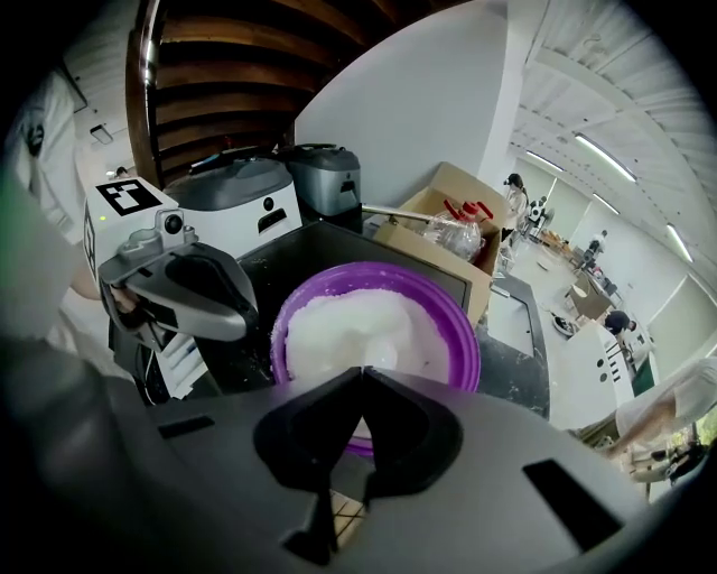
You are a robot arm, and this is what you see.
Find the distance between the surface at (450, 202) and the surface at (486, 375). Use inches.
39.1in
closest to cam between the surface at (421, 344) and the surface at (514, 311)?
The surface at (421, 344)
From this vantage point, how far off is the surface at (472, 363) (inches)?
4.5in
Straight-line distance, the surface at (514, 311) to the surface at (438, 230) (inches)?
28.3in
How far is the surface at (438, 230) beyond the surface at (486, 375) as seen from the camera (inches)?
7.2in
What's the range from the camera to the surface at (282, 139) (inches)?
54.1in
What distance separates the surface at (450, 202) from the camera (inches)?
38.1in
